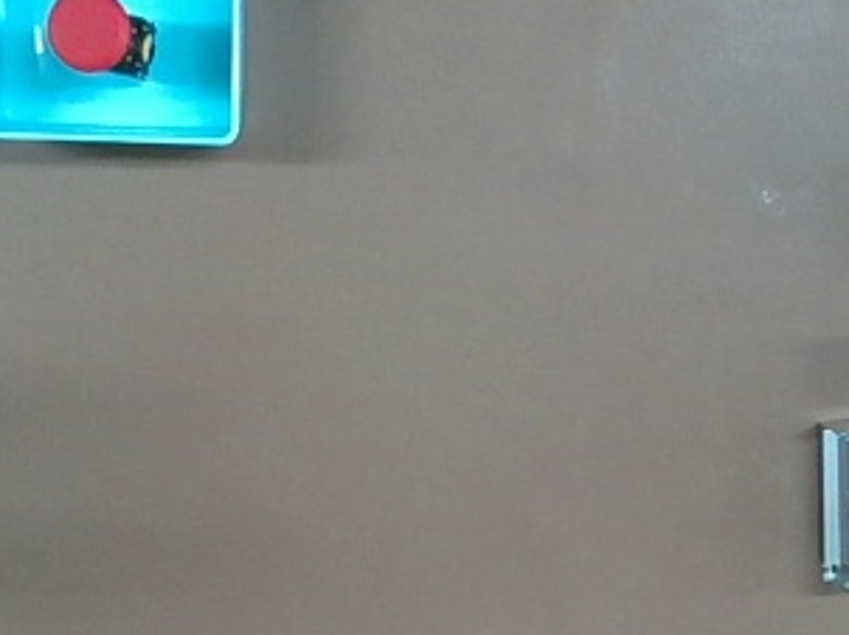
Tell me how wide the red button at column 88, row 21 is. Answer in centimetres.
4.0 cm
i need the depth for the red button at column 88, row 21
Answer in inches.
20.0 in
